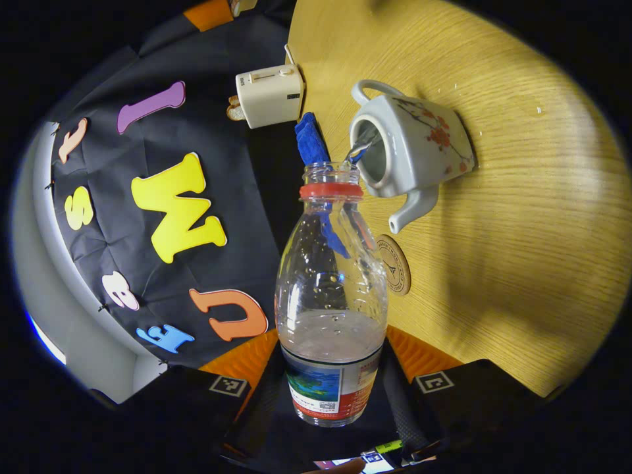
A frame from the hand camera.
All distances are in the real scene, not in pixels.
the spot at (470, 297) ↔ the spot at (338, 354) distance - 13.0cm
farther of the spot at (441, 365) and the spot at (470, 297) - The spot at (470, 297)
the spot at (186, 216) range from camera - 58.6cm
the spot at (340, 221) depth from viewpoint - 9.5cm
